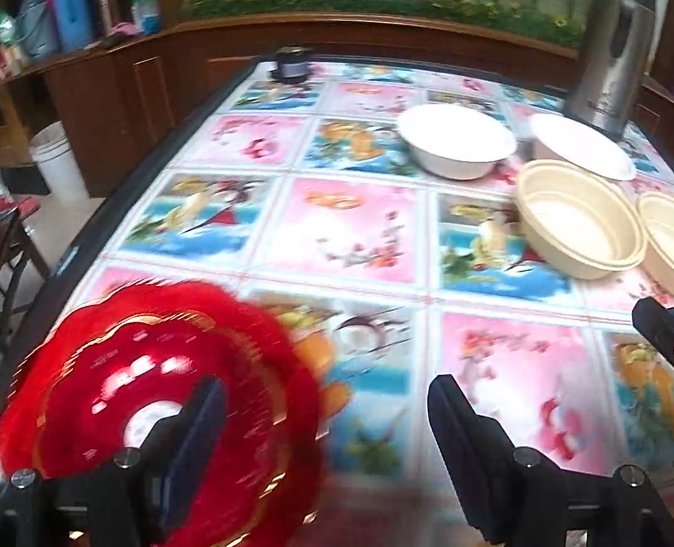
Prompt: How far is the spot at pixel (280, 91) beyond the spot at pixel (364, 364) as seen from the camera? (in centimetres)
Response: 31.3

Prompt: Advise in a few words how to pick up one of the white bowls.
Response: Grip the rim gently, keeping it level.

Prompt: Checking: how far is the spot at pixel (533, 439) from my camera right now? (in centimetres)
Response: 20.9

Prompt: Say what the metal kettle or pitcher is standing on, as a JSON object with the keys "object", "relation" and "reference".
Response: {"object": "metal pitcher", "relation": "on", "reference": "table"}

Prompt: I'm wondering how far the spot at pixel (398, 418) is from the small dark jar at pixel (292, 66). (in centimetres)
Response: 56.2

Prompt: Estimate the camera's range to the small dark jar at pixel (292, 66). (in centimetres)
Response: 56.9

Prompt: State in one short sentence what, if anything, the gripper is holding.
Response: The gripper doesn't appear to be holding anything.

